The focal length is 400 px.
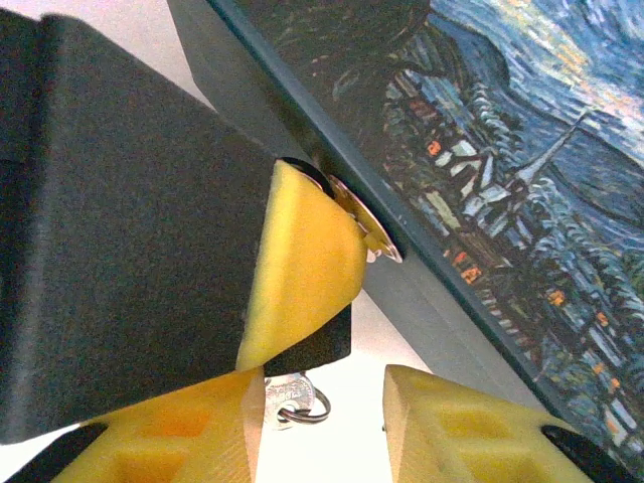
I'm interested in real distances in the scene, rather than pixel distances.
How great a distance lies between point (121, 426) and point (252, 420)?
2.5cm

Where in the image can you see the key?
(287, 390)

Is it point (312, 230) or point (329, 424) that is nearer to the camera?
point (312, 230)

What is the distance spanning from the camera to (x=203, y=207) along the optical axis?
0.060m

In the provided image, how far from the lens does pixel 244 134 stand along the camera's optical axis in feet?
0.200

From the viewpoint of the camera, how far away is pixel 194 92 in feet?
0.548

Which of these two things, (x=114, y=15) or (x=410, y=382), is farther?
(x=114, y=15)

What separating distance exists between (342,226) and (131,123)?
43 mm

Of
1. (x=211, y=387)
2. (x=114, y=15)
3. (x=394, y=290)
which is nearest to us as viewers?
(x=211, y=387)

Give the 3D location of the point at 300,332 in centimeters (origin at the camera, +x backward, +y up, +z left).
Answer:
(-7.5, -1.7, 0.4)

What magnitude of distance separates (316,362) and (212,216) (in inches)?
1.93

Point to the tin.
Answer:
(523, 201)

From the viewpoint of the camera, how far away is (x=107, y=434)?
6.2cm

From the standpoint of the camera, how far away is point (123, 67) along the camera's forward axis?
53mm

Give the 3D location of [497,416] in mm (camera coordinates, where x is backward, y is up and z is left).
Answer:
(-68, -30, -31)

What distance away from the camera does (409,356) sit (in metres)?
0.168

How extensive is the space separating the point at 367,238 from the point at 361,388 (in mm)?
98

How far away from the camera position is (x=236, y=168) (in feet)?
0.201

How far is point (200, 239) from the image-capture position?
0.061 m
